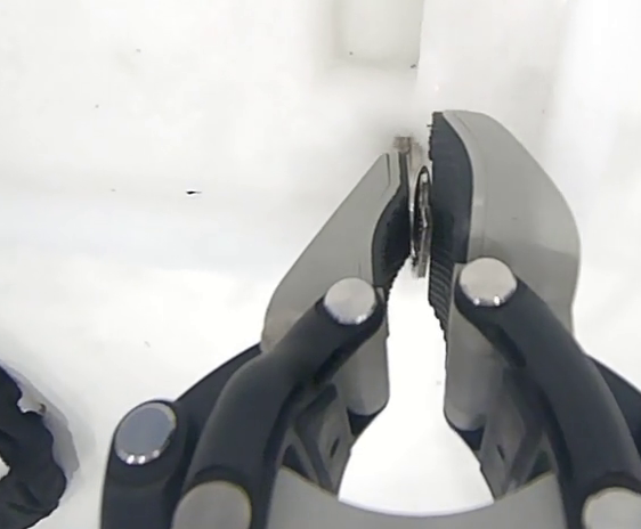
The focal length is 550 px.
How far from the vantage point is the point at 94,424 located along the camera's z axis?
322mm

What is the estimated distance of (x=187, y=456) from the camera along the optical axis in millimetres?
82

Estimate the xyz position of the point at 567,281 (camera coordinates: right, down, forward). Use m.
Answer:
(0.039, 0.003, 0.085)

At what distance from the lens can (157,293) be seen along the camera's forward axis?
24.8cm

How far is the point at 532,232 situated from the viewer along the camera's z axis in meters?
0.09

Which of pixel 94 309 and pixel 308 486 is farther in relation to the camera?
pixel 94 309

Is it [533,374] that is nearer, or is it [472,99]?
[533,374]

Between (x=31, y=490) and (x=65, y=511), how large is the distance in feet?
0.24

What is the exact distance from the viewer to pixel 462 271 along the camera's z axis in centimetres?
8.3

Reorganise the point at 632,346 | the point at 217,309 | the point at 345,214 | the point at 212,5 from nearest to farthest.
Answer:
1. the point at 345,214
2. the point at 212,5
3. the point at 632,346
4. the point at 217,309

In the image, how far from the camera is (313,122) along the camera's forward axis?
143 mm

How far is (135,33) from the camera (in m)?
0.14

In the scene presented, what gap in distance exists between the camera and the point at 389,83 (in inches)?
5.20

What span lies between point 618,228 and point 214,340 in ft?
0.57

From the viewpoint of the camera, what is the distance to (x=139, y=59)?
0.14m

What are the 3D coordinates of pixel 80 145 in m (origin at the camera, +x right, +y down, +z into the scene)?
(-0.068, -0.034, 0.165)

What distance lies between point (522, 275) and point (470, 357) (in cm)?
1.5

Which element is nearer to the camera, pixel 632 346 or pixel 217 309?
pixel 632 346

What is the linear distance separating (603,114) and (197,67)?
0.10 metres

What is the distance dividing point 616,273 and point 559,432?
0.14 meters

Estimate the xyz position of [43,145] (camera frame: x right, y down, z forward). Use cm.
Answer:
(-7.9, -3.4, 16.8)

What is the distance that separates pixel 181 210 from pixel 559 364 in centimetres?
12.7

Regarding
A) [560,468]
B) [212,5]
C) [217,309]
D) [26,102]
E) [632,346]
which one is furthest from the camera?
[217,309]
